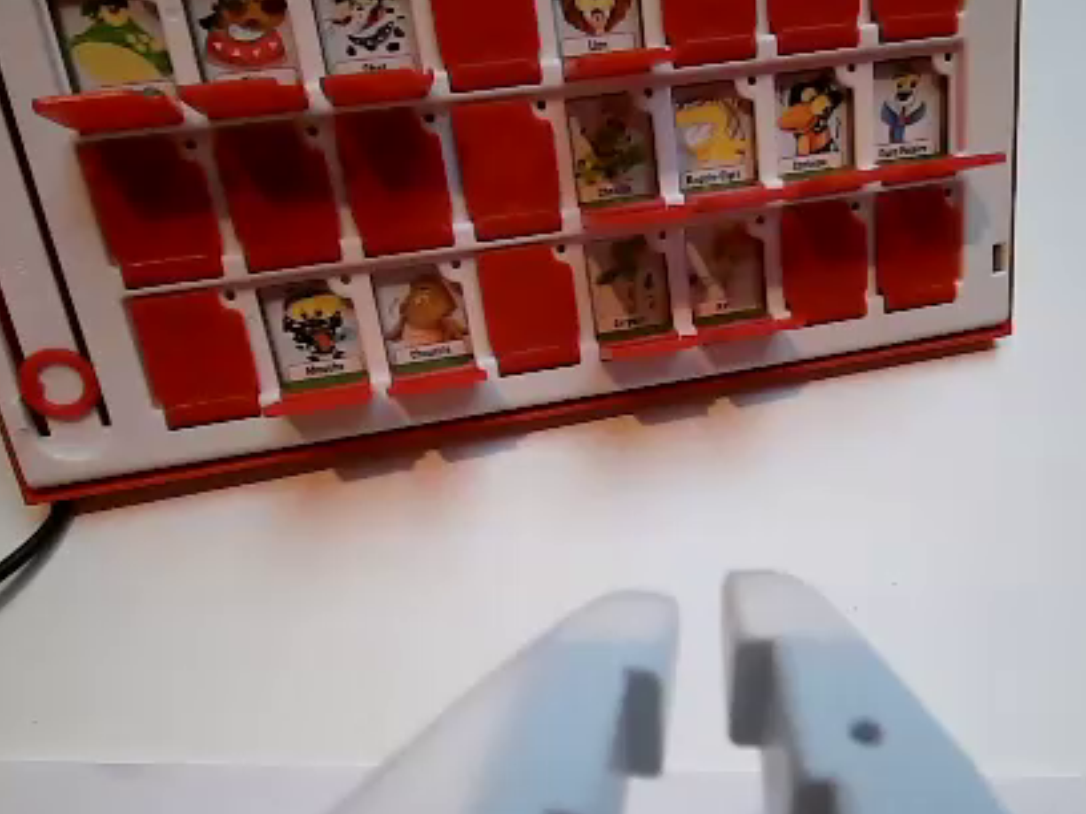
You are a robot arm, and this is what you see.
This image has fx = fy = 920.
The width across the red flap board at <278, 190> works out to 2.7 cm.
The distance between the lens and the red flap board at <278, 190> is 24.8 cm.
